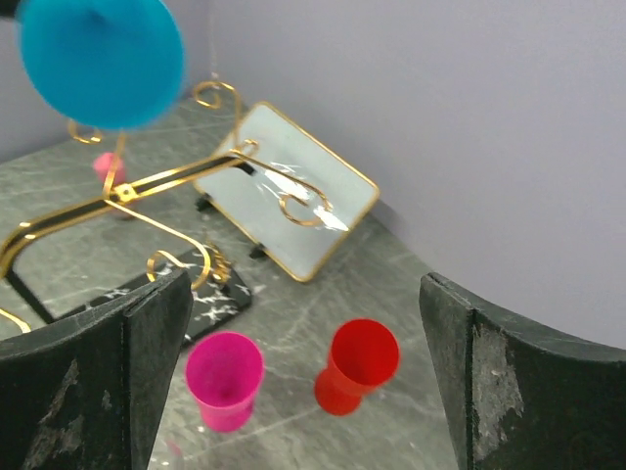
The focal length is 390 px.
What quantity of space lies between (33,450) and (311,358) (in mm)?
558

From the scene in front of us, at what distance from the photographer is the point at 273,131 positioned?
0.710 metres

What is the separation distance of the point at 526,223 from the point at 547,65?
217 millimetres

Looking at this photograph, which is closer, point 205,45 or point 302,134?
point 302,134

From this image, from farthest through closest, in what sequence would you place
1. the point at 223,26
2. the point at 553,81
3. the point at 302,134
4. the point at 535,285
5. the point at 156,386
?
the point at 223,26
the point at 302,134
the point at 535,285
the point at 553,81
the point at 156,386

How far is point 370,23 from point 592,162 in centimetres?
36.1

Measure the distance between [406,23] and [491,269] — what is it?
406 millimetres

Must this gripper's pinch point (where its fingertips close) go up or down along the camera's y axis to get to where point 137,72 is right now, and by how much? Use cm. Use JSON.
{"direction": "up", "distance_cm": 10.5}

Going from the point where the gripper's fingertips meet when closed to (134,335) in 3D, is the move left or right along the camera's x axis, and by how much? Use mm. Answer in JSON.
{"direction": "left", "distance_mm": 46}

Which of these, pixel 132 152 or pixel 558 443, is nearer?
pixel 558 443

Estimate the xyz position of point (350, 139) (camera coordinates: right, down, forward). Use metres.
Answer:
(0.058, -0.177, 0.734)

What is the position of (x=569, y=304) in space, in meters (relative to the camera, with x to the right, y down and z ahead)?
(0.369, 0.106, 0.564)

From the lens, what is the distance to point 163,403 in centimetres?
12.3

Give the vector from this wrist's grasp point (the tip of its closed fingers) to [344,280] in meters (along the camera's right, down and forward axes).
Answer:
(0.047, 0.070, 0.547)

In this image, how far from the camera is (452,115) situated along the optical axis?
1.817 ft

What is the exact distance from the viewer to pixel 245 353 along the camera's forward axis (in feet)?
1.495

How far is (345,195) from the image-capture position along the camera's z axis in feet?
2.165

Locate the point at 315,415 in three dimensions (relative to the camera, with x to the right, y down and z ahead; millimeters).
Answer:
(-7, 265, 554)

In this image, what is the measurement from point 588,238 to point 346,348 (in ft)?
1.134

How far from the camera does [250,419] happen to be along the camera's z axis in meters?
0.536

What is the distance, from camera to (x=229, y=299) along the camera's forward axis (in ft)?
2.022

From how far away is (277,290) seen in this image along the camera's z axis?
0.660 m

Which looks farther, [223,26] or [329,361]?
[223,26]

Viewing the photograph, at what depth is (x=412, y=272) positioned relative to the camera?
2.402ft

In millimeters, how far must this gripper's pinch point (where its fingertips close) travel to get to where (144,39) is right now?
163

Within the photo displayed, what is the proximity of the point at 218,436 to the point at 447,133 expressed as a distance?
0.539 m

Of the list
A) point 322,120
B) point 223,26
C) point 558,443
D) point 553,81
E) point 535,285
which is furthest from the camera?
point 223,26
